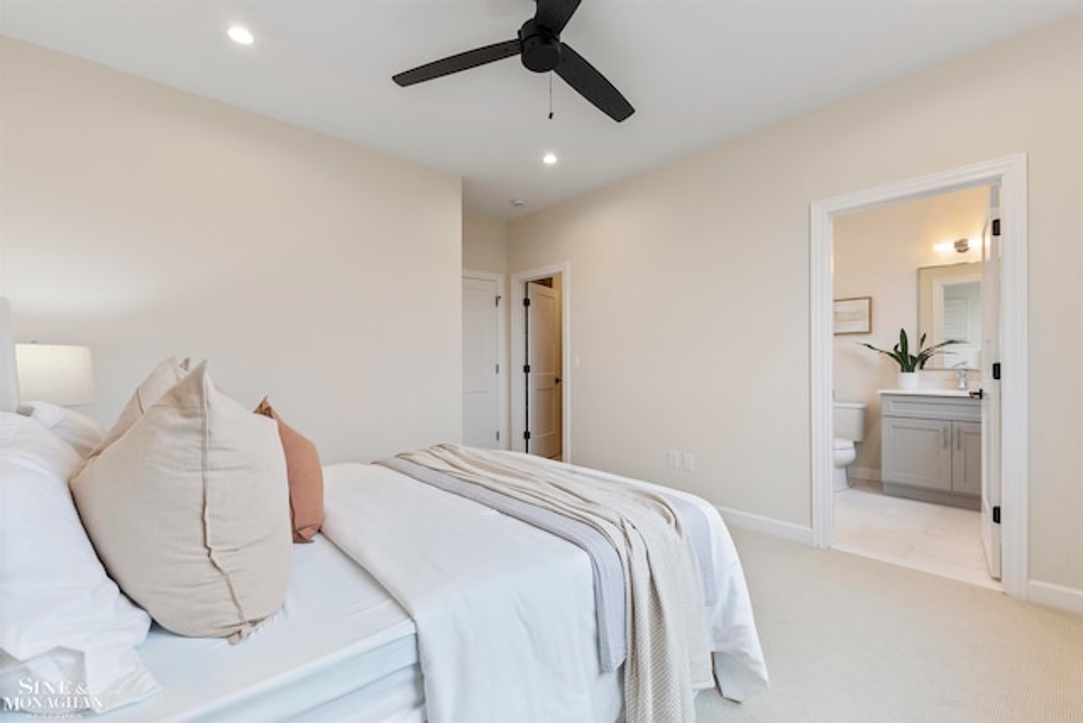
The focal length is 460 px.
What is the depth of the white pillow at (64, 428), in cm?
131.7
